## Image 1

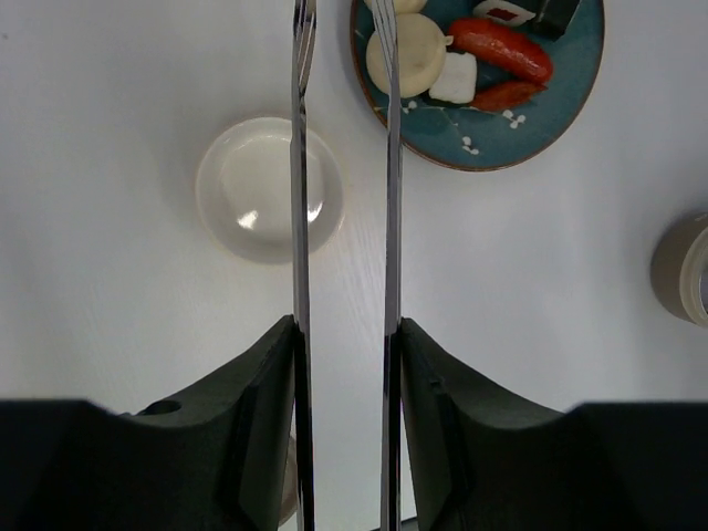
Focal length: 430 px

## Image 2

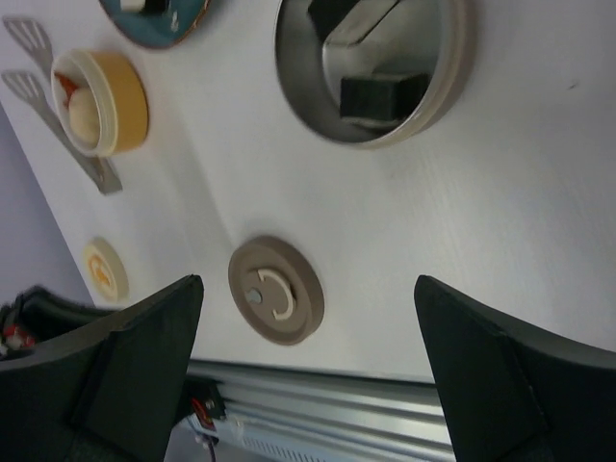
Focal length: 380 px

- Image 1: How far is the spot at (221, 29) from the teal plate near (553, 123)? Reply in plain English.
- Around 11.3 inches.
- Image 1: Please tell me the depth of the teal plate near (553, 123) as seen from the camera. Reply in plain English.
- Looks like 14.5 inches.
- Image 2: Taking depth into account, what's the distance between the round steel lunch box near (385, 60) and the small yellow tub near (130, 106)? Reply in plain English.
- About 11.8 inches, straight-line.
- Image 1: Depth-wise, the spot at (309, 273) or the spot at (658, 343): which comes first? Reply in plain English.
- The spot at (309, 273), it seems.
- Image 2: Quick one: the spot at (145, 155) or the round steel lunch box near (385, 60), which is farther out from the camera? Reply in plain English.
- the spot at (145, 155)
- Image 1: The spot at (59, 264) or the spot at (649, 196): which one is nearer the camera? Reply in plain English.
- Going with the spot at (59, 264).
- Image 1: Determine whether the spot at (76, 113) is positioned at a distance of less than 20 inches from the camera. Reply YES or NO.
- YES
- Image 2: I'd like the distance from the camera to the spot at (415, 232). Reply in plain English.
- The spot at (415, 232) sits about 11.0 inches away.
